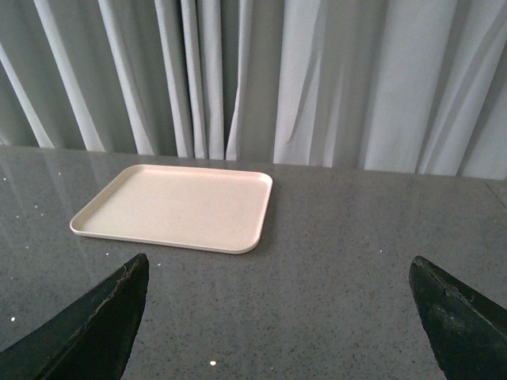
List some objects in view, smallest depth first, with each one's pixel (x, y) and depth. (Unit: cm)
gray curtain: [418, 86]; 53.0 cm
beige plastic tray: [206, 209]; 54.4 cm

